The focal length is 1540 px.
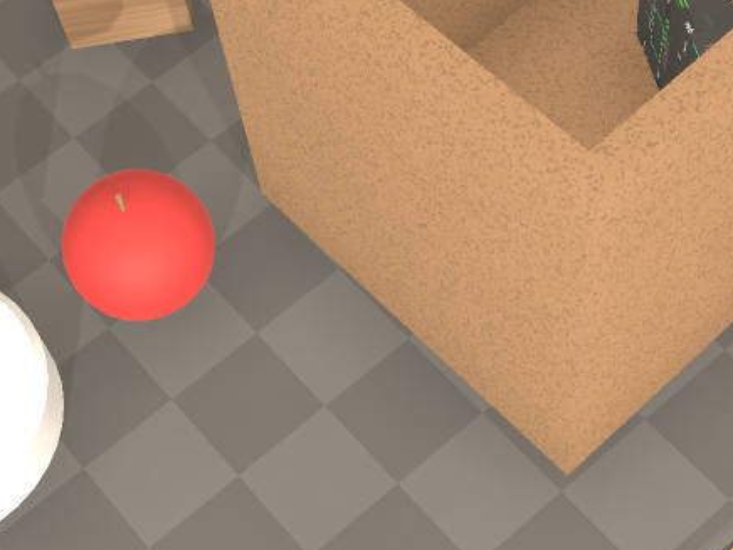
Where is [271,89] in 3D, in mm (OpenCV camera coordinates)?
(-38, -74, 619)

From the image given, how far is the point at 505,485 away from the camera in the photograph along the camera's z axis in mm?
650

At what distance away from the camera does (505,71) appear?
74.9 cm

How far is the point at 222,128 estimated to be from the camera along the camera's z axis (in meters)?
0.751

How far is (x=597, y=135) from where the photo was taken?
72.7 cm

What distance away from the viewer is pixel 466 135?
19.57 inches

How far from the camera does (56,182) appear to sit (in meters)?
0.744

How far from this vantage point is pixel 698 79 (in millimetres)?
476

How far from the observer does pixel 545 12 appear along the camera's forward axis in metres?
0.764

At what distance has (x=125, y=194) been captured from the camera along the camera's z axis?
26.07 inches
